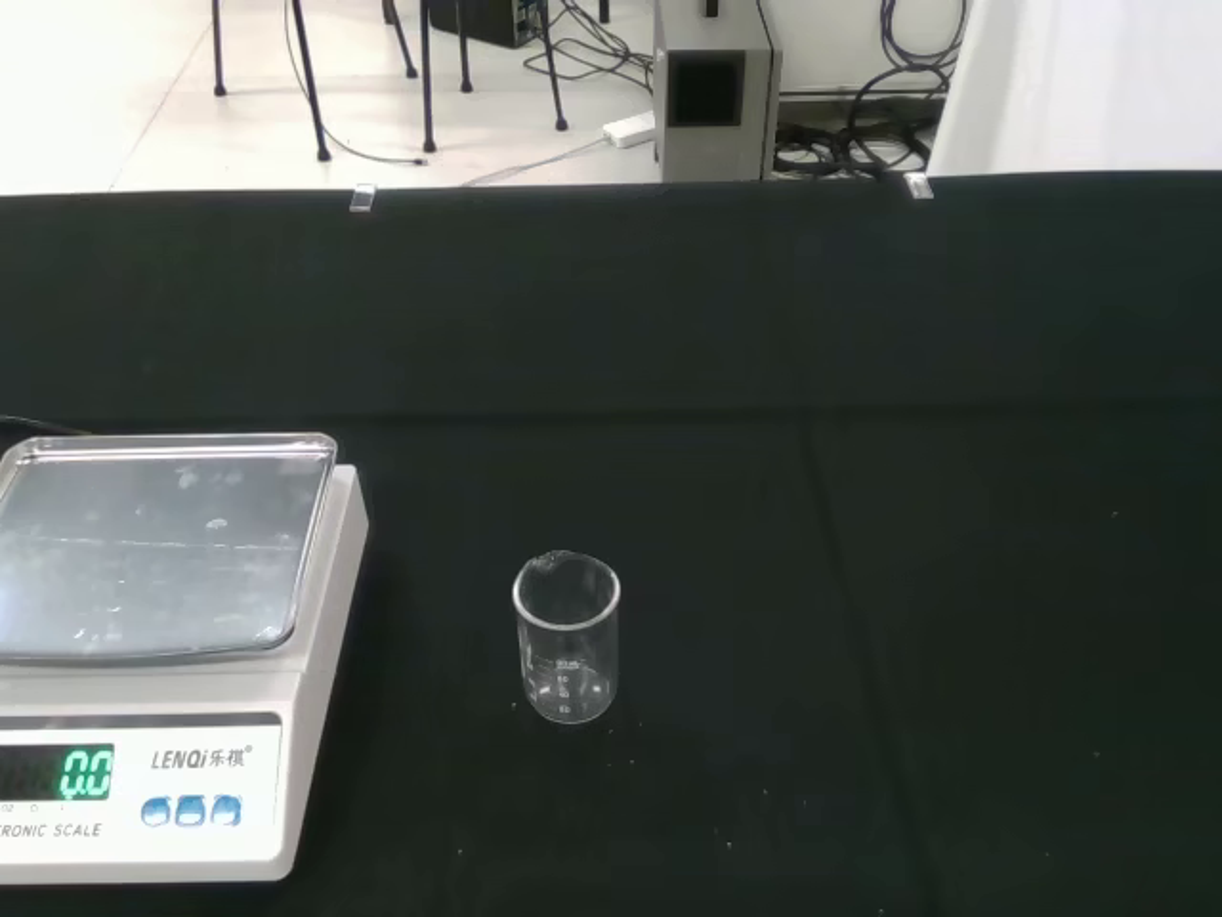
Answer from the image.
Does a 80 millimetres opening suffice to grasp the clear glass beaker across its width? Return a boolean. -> True
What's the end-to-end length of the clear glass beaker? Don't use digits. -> Eighty-seven millimetres.
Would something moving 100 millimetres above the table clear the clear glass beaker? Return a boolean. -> True
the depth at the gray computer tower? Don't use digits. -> Two thousand one hundred thirty-three millimetres.
